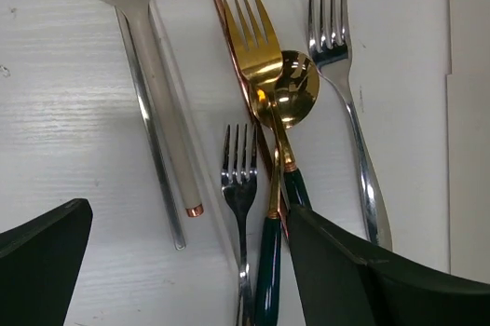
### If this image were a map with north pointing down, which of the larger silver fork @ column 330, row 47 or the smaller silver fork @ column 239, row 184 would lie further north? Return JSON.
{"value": "the smaller silver fork"}

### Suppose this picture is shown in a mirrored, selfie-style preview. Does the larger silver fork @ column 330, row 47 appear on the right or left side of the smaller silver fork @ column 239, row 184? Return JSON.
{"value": "left"}

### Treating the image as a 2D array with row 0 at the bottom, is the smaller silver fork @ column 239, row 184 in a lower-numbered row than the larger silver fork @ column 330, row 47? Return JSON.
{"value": "yes"}

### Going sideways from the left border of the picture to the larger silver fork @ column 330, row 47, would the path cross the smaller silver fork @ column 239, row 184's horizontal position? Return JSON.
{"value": "yes"}

